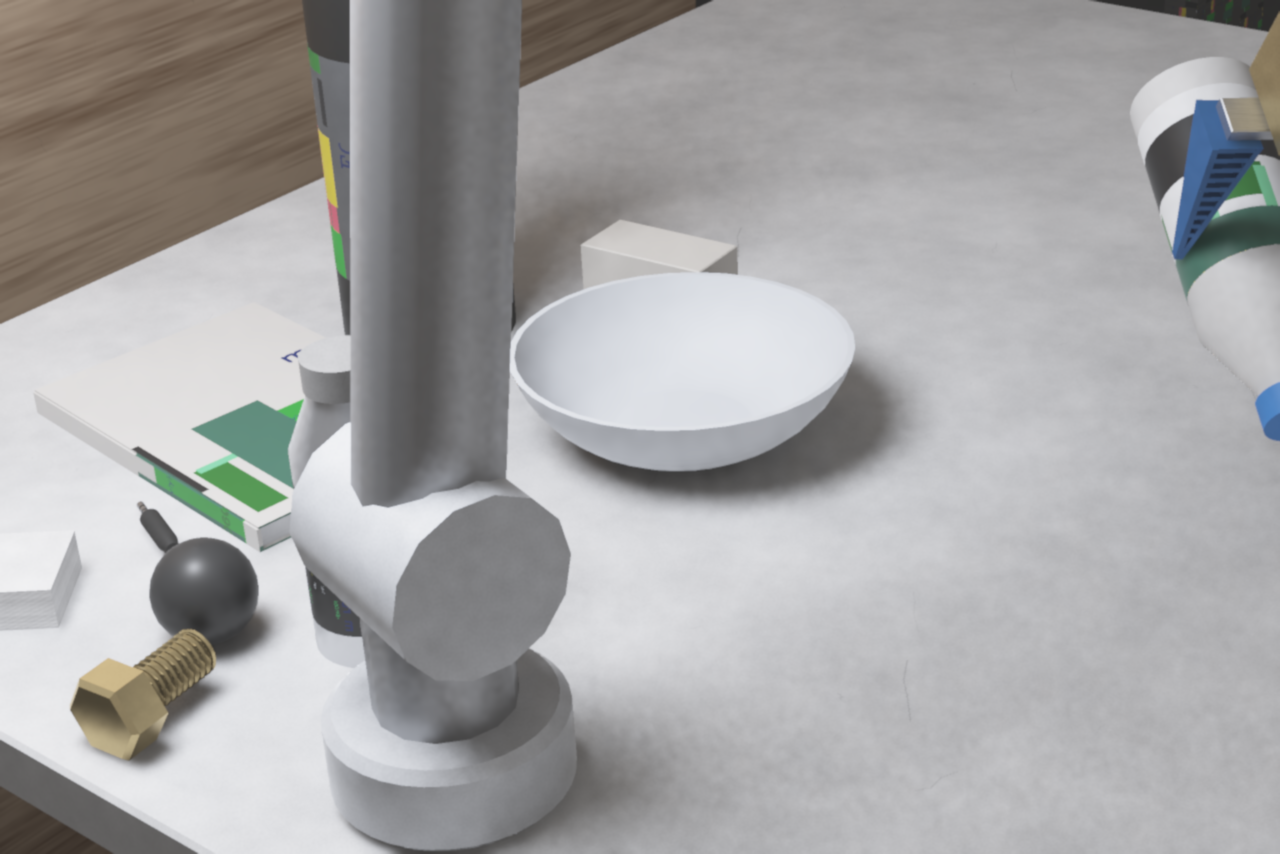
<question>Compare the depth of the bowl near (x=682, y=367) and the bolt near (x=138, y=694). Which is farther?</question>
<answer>The bowl.</answer>
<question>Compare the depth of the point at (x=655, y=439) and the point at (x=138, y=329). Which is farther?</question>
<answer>The point at (x=138, y=329).</answer>
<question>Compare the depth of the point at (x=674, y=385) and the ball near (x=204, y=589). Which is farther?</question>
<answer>The point at (x=674, y=385).</answer>
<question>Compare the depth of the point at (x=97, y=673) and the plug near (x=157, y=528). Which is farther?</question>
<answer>The plug near (x=157, y=528).</answer>
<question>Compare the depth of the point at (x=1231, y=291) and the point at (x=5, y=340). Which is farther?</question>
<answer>The point at (x=5, y=340).</answer>
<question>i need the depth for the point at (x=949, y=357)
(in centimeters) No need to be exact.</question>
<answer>Approx. 104 cm.</answer>
